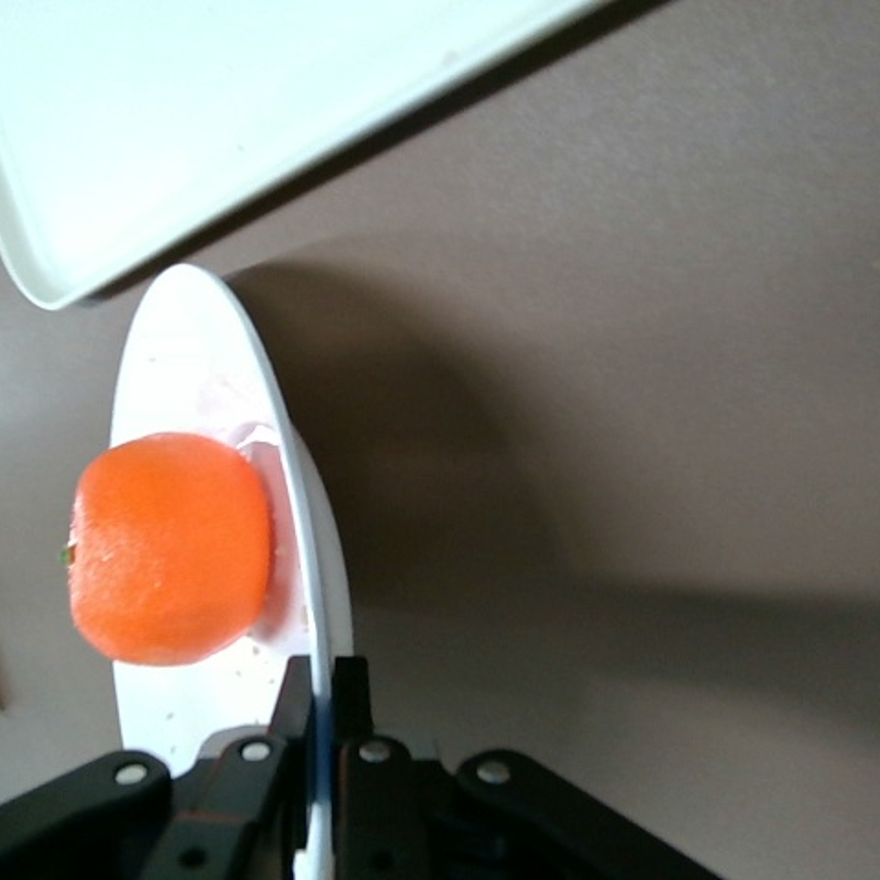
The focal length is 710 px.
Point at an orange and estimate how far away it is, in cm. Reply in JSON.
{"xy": [169, 550], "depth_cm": 18.4}
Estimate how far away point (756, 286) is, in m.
0.14
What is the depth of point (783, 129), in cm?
13.4
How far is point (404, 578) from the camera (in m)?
0.23
